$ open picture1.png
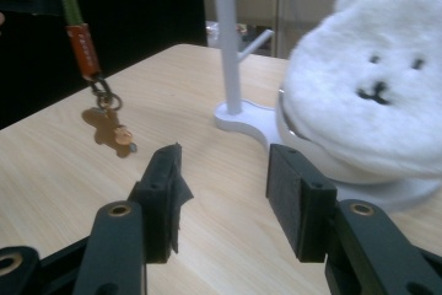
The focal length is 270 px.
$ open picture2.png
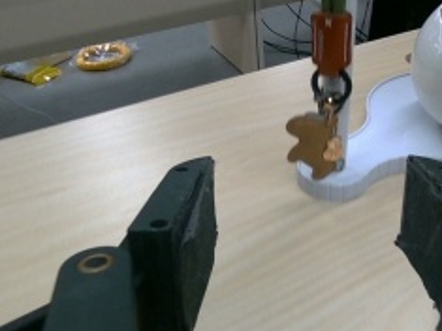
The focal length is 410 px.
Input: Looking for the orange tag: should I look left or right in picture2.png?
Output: right
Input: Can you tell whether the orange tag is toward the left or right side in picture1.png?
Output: left
